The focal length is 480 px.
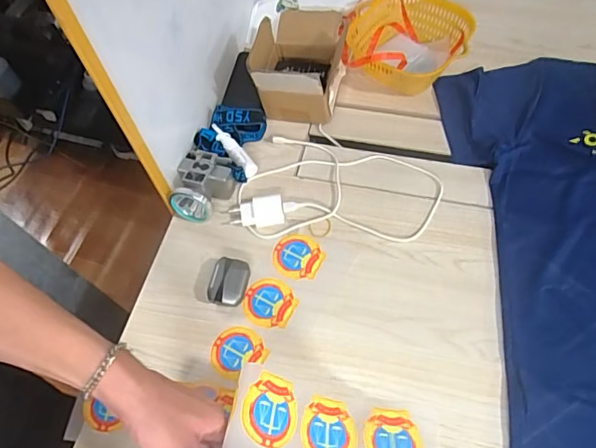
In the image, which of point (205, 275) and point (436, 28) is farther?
point (436, 28)

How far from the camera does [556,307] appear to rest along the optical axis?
577mm

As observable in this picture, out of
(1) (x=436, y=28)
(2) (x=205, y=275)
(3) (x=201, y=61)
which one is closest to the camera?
(2) (x=205, y=275)

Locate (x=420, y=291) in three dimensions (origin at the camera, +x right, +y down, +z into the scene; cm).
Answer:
(15.4, 8.4, 60.1)

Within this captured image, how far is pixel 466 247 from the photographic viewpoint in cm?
62.2

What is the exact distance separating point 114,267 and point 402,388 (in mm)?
1222

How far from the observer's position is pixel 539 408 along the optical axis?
521 millimetres

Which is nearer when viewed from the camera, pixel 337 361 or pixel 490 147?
pixel 337 361

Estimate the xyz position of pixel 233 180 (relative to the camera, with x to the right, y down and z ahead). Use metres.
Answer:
(-0.091, -0.062, 0.680)

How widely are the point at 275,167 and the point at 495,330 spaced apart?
1.206 ft

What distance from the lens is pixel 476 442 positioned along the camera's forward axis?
1.688ft

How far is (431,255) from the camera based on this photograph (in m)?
0.621

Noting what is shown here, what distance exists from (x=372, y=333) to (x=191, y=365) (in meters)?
0.221

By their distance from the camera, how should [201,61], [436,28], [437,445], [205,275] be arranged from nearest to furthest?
[437,445], [205,275], [201,61], [436,28]

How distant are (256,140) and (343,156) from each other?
5.32 inches

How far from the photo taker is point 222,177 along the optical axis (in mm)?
647

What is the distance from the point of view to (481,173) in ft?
2.210

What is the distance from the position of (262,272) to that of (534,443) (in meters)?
0.361

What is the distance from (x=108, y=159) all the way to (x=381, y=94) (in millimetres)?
1225

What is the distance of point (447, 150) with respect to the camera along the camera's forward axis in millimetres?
703

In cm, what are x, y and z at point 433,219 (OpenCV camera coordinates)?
(18.4, -0.6, 64.6)

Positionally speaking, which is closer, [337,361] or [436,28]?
[337,361]

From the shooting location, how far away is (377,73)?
2.482 feet
